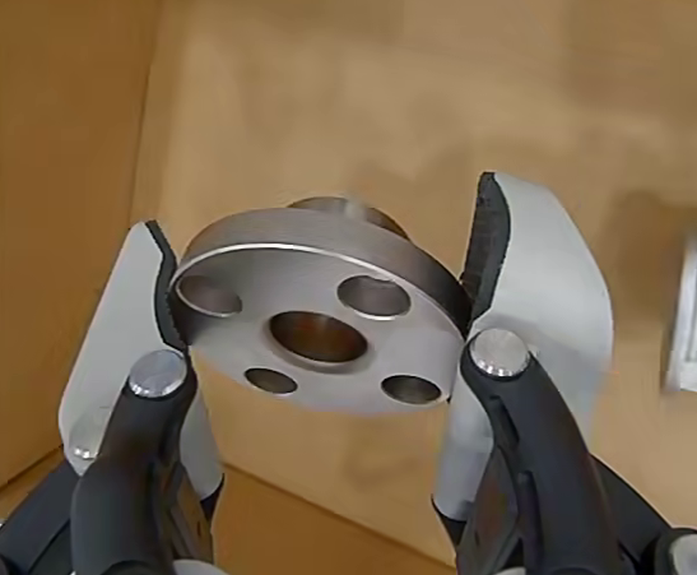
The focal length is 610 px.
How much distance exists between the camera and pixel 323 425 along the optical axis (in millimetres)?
234

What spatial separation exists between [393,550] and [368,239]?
166mm

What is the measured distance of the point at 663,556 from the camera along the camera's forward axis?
74mm

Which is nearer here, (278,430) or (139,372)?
(139,372)

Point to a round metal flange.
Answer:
[311,321]

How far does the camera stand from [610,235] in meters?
0.18

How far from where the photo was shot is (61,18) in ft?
0.55

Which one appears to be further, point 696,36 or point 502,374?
point 696,36

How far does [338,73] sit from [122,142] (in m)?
0.08

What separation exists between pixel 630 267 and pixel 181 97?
0.16 m

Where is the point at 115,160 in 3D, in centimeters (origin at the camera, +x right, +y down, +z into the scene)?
(-8.2, -4.5, 21.1)

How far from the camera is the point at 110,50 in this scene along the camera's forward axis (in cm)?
18.6

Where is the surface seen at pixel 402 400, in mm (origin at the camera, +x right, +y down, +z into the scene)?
(9, 20, 119)

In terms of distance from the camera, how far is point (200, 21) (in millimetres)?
199

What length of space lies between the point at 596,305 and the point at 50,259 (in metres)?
0.18

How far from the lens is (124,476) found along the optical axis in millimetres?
78

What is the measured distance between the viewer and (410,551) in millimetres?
231

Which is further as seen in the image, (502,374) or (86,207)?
(86,207)
